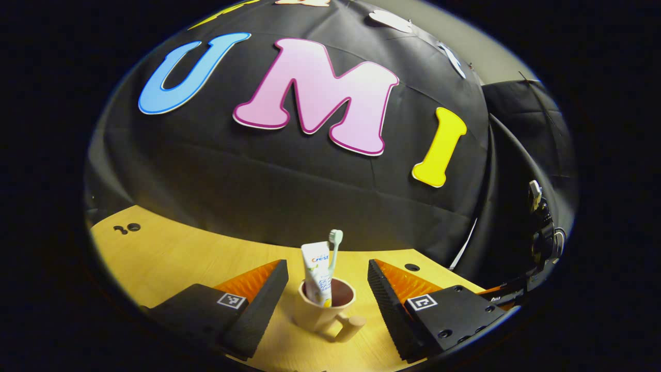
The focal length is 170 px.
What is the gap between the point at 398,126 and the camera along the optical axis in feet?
1.304

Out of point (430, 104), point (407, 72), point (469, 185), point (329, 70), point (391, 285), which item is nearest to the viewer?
point (391, 285)

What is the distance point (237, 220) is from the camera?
367 mm

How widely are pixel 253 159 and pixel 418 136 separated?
452 mm

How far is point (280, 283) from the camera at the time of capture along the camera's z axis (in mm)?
114

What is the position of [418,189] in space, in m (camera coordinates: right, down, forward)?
(0.281, -0.001, 0.476)

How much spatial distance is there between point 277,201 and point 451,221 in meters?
0.688

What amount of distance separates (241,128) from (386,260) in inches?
22.02

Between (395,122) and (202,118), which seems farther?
(395,122)

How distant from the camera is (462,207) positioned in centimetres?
55.6

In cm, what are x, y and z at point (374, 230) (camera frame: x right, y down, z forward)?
(13.4, 14.1, 47.9)

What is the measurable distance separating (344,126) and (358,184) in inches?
6.65

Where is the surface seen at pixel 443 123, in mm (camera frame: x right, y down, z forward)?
(389, -257, 425)

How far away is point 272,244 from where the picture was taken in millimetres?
421

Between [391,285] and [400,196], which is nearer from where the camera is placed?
[391,285]

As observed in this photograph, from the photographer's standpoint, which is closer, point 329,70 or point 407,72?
point 329,70

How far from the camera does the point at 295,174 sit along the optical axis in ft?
1.209

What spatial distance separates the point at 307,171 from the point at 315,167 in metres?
0.022

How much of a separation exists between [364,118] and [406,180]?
0.239m

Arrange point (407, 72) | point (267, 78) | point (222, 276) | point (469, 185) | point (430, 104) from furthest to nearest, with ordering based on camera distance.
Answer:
point (469, 185) → point (430, 104) → point (407, 72) → point (267, 78) → point (222, 276)

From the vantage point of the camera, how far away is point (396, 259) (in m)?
0.464

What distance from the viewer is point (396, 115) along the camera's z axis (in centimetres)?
38.6

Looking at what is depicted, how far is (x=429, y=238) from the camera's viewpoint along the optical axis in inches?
22.21
